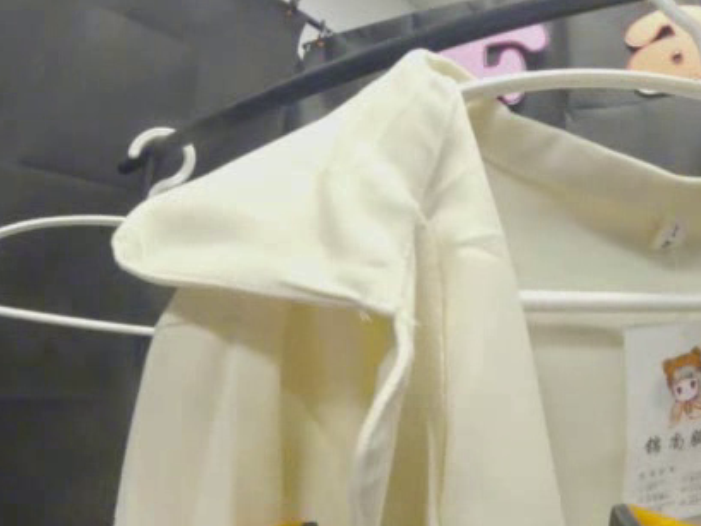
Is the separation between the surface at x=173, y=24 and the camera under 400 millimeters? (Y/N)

N.

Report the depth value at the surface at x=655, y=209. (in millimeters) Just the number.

183

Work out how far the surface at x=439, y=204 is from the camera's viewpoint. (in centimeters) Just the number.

14.7

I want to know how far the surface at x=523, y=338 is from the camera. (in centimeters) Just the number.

14.3

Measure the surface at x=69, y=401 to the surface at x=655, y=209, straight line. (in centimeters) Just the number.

88.0

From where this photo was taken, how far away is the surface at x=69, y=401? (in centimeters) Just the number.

78.4

